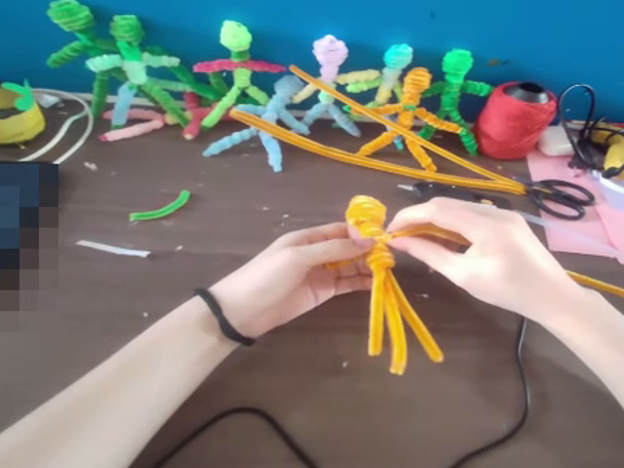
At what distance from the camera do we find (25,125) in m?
0.408

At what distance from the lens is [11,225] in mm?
367

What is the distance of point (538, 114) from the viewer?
0.366 metres

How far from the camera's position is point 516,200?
0.385 meters

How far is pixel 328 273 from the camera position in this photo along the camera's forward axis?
313mm

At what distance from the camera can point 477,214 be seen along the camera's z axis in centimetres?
23.7

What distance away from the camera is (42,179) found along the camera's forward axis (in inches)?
14.77

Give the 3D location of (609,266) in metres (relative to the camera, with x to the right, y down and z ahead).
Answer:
(0.247, 0.038, 0.351)

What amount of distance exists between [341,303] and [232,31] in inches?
12.17

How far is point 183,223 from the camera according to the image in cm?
37.6

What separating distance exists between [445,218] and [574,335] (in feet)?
0.364

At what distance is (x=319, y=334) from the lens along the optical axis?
31.6 centimetres

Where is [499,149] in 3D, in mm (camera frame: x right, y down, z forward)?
(190, -111, 416)

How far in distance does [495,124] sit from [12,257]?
42.7 cm

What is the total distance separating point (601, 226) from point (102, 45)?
0.497 m

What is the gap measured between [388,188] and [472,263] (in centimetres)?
16.1

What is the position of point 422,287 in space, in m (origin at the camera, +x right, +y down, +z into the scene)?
(0.083, 0.052, 0.333)

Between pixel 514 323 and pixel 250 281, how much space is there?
18.9 centimetres
